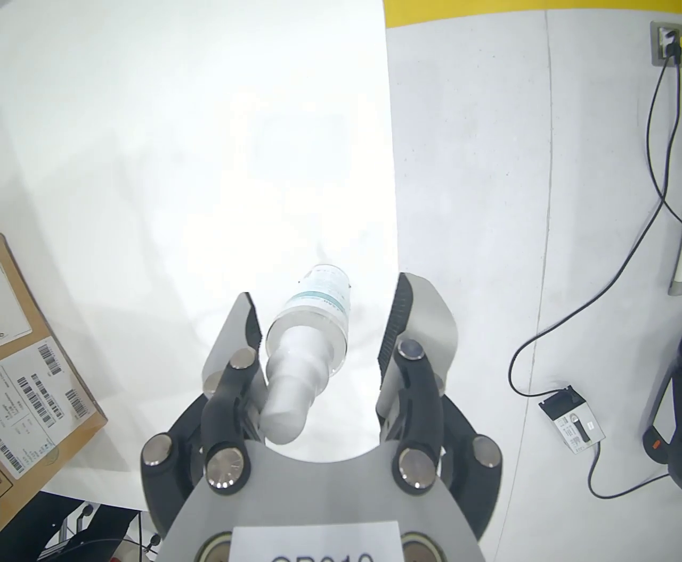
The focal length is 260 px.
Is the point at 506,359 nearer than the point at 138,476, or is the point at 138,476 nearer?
the point at 138,476

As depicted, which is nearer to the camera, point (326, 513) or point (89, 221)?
point (326, 513)

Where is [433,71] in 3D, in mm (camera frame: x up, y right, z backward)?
(537, 243, -613)

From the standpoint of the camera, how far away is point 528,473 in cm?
101.4

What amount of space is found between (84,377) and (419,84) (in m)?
0.86

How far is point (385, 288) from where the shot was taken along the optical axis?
207mm

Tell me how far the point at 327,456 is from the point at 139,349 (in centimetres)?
22.4

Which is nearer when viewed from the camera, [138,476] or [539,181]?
[138,476]

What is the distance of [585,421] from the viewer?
843 mm

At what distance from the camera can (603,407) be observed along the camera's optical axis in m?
0.88

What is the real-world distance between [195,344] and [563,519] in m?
1.81

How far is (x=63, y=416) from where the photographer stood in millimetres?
246

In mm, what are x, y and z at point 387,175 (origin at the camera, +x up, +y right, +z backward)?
(74, 34, -177)

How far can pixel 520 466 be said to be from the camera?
3.282ft

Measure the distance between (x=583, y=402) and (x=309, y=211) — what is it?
3.788ft

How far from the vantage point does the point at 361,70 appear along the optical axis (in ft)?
0.51

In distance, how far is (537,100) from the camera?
610mm
